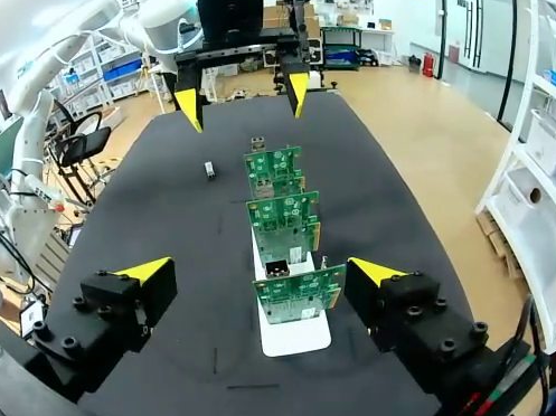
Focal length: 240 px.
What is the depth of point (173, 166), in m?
0.532
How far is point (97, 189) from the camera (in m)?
1.676
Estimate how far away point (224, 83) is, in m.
3.213
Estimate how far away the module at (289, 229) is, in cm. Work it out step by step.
Actual span: about 6.7 cm
Opposite edges: (255, 234), (320, 225)
Span in pixels = sqrt((320 - 255)^2 + (234 - 225)^2) = 66 px
Depth = focal length * actual span / span in pixels = 240 * 6.7 / 66 = 24.4 cm
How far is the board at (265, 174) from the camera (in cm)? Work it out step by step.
Actual span: about 5.9 cm
Opposite edges: (248, 177), (297, 169)
Span in pixels = sqrt((297 - 248)^2 + (177 - 169)^2) = 50 px
Depth = focal length * actual span / span in pixels = 240 * 5.9 / 50 = 28.3 cm
